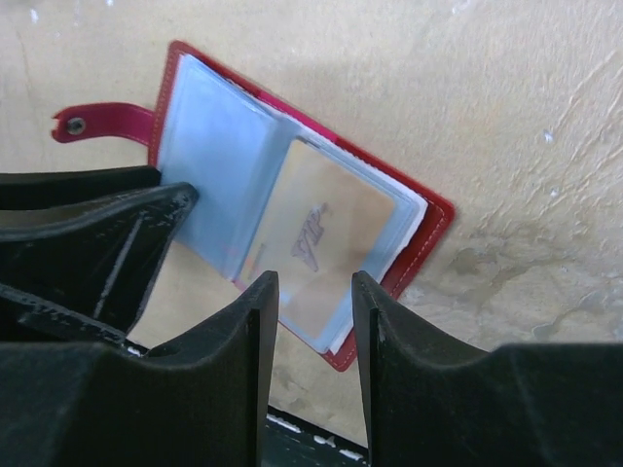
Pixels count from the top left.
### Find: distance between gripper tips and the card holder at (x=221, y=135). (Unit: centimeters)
9 cm

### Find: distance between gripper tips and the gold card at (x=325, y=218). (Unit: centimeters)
3 cm

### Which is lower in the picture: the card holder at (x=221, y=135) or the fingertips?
the fingertips

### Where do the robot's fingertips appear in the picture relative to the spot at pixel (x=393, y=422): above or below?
above

